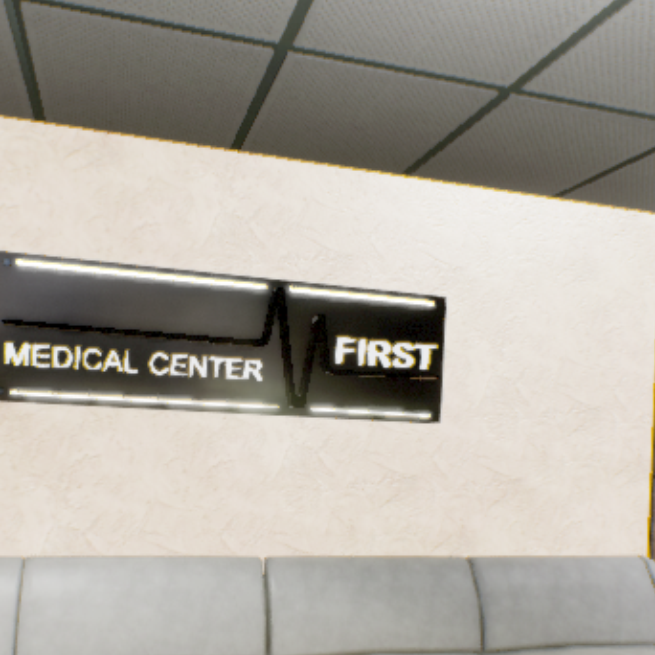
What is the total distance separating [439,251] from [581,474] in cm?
167

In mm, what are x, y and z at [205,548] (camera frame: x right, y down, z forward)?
(-661, 1204, 3137)

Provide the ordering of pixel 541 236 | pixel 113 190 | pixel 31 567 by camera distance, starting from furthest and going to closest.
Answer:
pixel 541 236 → pixel 113 190 → pixel 31 567

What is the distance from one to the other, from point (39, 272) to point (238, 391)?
118 cm

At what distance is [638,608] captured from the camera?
12.1 feet

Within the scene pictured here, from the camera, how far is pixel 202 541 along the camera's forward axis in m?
3.14

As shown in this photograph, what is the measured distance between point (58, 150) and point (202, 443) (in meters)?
1.69

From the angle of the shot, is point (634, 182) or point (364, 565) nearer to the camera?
point (364, 565)

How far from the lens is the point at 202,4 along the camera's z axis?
2297 millimetres

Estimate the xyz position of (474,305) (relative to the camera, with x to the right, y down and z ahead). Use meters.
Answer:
(0.86, -0.10, 3.89)

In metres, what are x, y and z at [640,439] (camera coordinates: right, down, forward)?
(2.00, 0.76, 4.19)

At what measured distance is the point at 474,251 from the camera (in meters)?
3.94

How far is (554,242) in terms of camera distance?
13.6ft

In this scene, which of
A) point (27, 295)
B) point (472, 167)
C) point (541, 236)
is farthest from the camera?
point (541, 236)

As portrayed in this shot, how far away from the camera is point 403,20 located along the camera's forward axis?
2.41 metres

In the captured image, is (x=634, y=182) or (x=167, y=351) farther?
(x=634, y=182)

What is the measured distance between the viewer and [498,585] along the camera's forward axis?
3.46 m

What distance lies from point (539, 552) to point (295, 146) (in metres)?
2.81

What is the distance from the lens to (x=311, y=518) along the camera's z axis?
3.36m

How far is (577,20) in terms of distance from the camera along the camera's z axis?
2437 mm

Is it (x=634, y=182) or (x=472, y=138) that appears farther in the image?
(x=634, y=182)

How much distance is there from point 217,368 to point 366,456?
1.02 metres

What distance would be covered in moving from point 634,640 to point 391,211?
2.89 m
